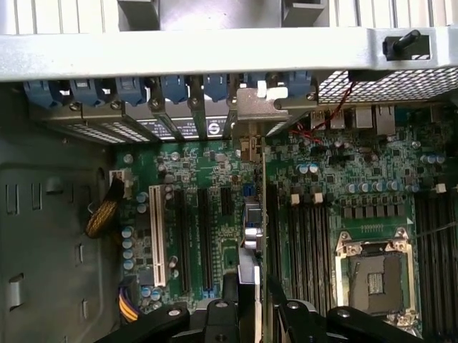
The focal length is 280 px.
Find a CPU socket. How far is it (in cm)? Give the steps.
Location: (376, 275)
Edge pixels: (336, 280), (413, 275)
Size in the image = √((413 − 336)² + (280 − 275)²) = 77 px
Physical size ≈ 7.5 cm
Distance = focal length × physical size ÷ size in the image = 280 × 7.5 ÷ 77 = 27.3 cm
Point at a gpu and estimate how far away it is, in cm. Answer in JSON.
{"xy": [250, 236], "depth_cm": 13.8}
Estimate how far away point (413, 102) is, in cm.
23.5
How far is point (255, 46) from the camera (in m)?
0.106
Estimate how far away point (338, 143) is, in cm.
25.0
